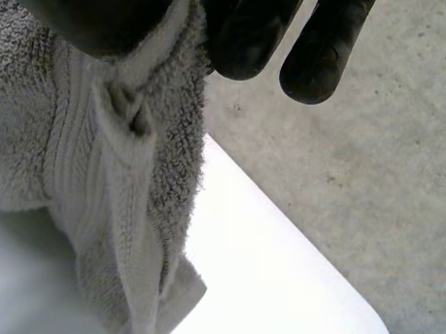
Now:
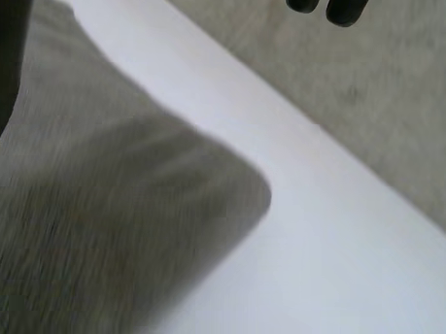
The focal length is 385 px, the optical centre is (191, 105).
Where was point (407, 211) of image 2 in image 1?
[268, 207]
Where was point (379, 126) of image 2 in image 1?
[254, 137]
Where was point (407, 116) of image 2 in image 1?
[275, 130]
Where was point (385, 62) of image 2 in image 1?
[261, 85]
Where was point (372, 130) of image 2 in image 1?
[249, 140]
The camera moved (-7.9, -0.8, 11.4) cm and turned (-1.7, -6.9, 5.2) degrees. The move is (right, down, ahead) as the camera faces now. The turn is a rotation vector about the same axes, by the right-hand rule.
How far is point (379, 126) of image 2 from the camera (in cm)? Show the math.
Same point in image 1: (254, 137)
Lens distortion: small
Without the rotation = (254, 137) rotated by (1.7, 6.9, -5.2) degrees = (305, 118)
Parallax in x = 305 − 379 = -74 px
Pixels from centre = 305 − 191 = 114 px
Depth = (focal length × move right − pixels from centre × move ahead) ÷ parallax = (385 × (-7.9) − 114 × 11.4) ÷ (-74) = (-3041.5 − 1299.6) ÷ (-74) = -4341.1 ÷ (-74) = 58.7 cm
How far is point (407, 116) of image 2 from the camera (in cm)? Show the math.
Same point in image 1: (275, 130)
Lens distortion: small
Without the rotation = (275, 130) rotated by (1.7, 6.9, -5.2) degrees = (326, 109)
Parallax in x = 326 − 407 = -81 px
Pixels from centre = 326 − 191 = 135 px
Depth = (focal length × move right − pixels from centre × move ahead) ÷ parallax = (385 × (-7.9) − 135 × 11.4) ÷ (-81) = (-3041.5 − 1539) ÷ (-81) = -4580.5 ÷ (-81) = 56.5 cm
